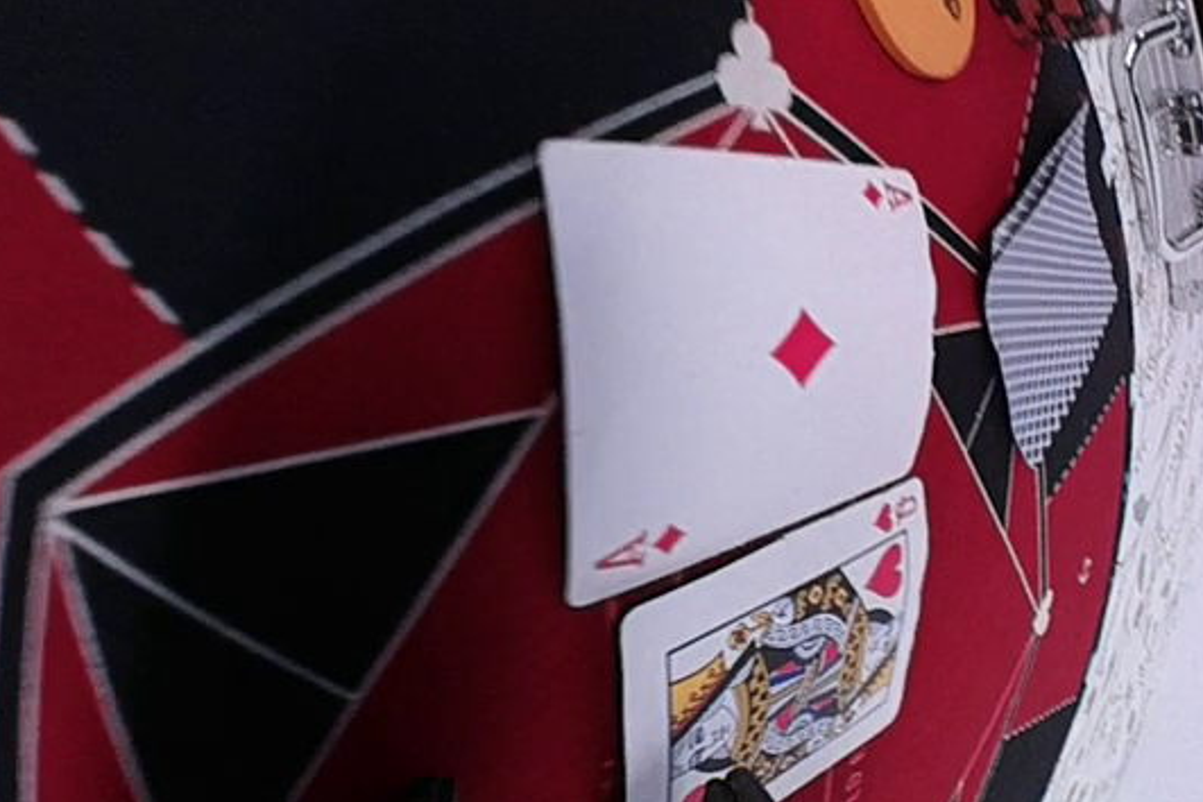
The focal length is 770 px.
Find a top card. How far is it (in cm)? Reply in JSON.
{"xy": [746, 295], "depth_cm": 11.0}
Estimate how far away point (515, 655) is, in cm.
9.9
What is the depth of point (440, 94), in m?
0.082
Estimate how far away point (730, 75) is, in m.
0.106
